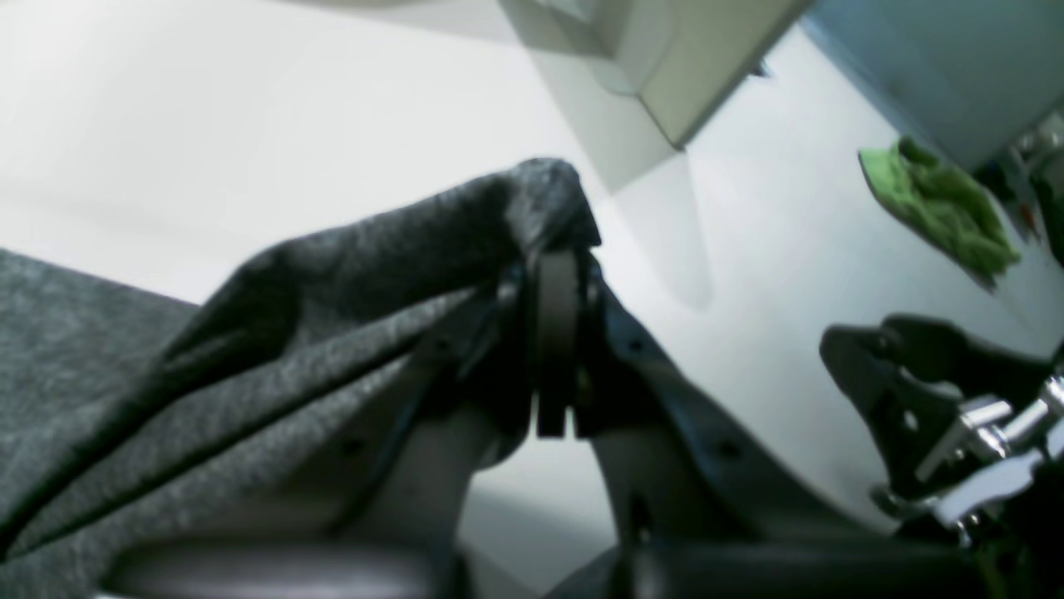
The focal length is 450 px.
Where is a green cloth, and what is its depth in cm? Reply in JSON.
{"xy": [939, 207], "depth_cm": 71.3}
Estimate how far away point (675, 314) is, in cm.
40.3
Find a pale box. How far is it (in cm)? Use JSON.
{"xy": [665, 58], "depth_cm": 54.2}
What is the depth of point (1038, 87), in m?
0.887
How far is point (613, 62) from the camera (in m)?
0.587
